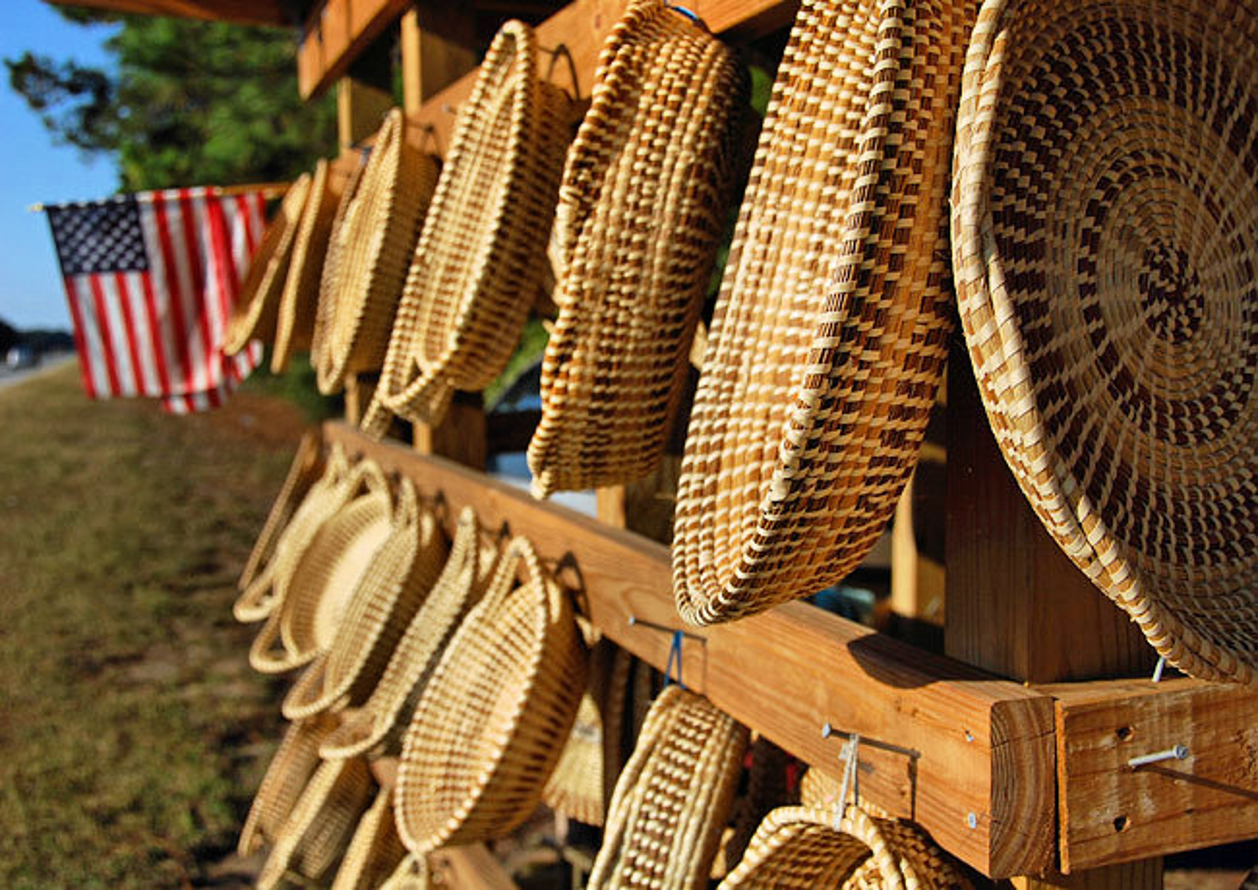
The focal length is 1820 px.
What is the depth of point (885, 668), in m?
1.431
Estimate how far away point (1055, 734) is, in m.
1.332
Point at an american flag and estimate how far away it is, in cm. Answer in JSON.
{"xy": [157, 291], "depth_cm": 346.5}
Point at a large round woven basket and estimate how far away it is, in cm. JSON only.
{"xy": [480, 238], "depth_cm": 191.5}
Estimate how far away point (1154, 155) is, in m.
1.300
